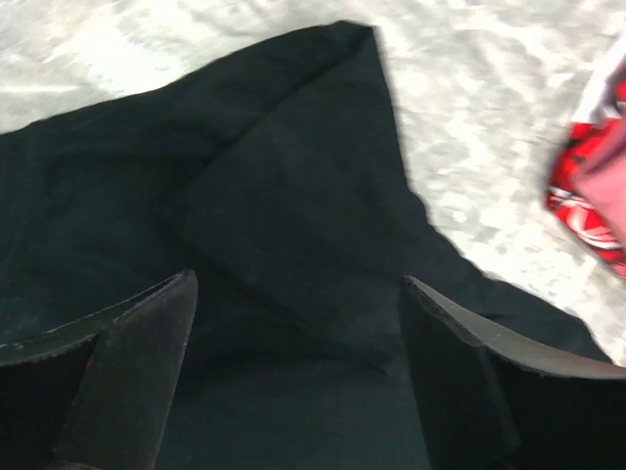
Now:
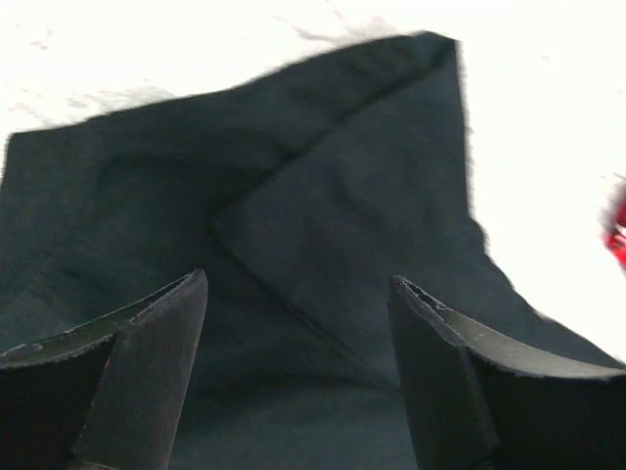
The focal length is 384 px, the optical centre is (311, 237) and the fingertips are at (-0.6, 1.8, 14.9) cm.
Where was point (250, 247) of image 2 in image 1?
[200, 232]
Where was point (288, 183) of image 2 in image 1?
[228, 169]
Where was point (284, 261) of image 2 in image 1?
[234, 244]
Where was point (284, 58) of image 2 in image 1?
[211, 54]
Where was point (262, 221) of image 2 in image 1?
[208, 207]
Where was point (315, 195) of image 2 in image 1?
[256, 179]
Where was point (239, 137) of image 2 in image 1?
[175, 130]
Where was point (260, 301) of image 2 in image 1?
[216, 282]
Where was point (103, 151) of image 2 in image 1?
[47, 153]
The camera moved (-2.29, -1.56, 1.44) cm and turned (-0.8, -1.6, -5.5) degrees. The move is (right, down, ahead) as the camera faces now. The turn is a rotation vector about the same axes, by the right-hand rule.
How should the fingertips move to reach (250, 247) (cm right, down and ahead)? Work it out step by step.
In image 1: (200, 232)
Lens distortion: small
With the camera's turn undone = (200, 232) rotated by (0.8, 1.6, 5.5) degrees = (213, 217)
Disparity in x = 213 − 250 = -37 px
Pixels from centre = 213 − 311 = -98 px
Depth = (focal length × move right − pixels from centre × move ahead) ÷ disparity = (384 × (-2.29) − (-98) × 1.44) ÷ (-37) = (-879.36 − (-141.12)) ÷ (-37) = -738.24 ÷ (-37) = 20.0 cm
Right of the camera = (x − centre x) × depth ÷ focal length = (250 − 311) × 20.0 ÷ 384 = -3.2 cm
Down from the camera = (y − centre y) × depth ÷ focal length = (247 − 237) × 20.0 ÷ 384 = 0.5 cm
Offset = (right, down, depth) − fingertips = (-3.2, 0.5, 20.0) − (-0.6, 1.8, 14.9) = (-2.6, -1.3, 5.1) cm
If I closed now, would that point be between the fingertips? no
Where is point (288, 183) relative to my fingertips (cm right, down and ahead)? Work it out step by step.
In image 1: (228, 169)
Lens distortion: small
With the camera's turn undone = (228, 169) rotated by (0.8, 1.6, 5.5) degrees = (246, 157)
Disparity in x = 246 − 288 = -42 px
Pixels from centre = 246 − 311 = -65 px
Depth = (focal length × move right − pixels from centre × move ahead) ÷ disparity = (384 × (-2.29) − (-65) × 1.44) ÷ (-42) = (-879.36 − (-93.6)) ÷ (-42) = -785.76 ÷ (-42) = 18.7 cm
Right of the camera = (x − centre x) × depth ÷ focal length = (288 − 311) × 18.7 ÷ 384 = -1.1 cm
Down from the camera = (y − centre y) × depth ÷ focal length = (183 − 237) × 18.7 ÷ 384 = -2.6 cm
Offset = (right, down, depth) − fingertips = (-1.1, -2.6, 18.7) − (-0.6, 1.8, 14.9) = (-0.5, -4.4, 3.8) cm
If I closed now, would that point be between the fingertips? no
